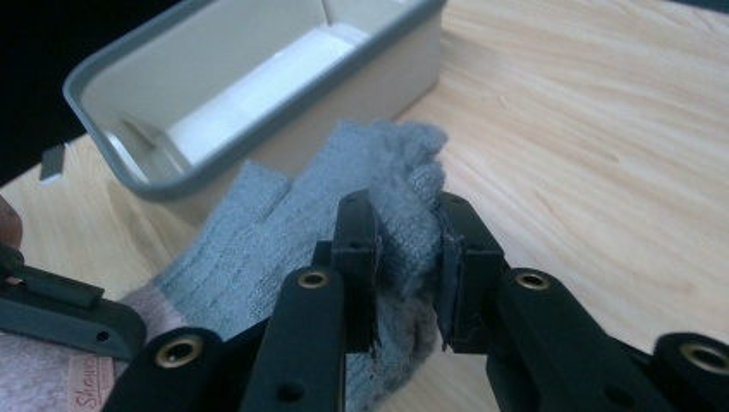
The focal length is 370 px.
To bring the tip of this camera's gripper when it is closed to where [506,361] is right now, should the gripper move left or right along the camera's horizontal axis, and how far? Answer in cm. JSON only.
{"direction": "right", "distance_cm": 1.7}

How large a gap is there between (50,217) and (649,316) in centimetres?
46.5

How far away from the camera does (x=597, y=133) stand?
0.895 ft

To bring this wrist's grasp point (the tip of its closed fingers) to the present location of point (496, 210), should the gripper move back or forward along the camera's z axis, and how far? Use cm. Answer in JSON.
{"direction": "forward", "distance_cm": 14.3}

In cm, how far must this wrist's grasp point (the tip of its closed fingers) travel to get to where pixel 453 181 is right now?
17.4

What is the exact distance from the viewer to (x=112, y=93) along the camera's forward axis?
1.038ft

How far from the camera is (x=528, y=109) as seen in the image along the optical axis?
298mm

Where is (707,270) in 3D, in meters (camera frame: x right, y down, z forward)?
(0.194, 0.036, 0.209)

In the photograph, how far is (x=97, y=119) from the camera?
29.0cm

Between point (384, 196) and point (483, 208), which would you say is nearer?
point (384, 196)

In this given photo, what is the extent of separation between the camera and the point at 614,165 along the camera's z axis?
256 millimetres

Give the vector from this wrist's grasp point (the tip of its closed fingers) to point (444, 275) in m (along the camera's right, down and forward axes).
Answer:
(0.009, 0.007, -0.028)

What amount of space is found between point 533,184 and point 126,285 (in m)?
0.309

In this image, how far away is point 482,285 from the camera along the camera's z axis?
7.6 cm

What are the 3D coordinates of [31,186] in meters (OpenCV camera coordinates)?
(-0.328, -0.021, 0.367)

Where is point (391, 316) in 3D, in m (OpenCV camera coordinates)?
(0.007, 0.026, 0.087)

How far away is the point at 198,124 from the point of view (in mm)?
364

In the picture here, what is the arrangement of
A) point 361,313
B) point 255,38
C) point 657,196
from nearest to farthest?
point 361,313, point 657,196, point 255,38

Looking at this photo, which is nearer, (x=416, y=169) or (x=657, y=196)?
(x=416, y=169)

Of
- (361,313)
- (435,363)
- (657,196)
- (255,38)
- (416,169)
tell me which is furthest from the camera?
(255,38)

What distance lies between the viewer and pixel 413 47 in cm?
27.3

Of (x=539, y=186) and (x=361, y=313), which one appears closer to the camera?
(x=361, y=313)

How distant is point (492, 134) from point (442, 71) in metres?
0.089

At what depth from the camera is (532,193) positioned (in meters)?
0.257

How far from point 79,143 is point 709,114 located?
560mm

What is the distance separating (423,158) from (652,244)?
201 millimetres

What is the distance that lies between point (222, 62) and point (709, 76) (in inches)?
16.25
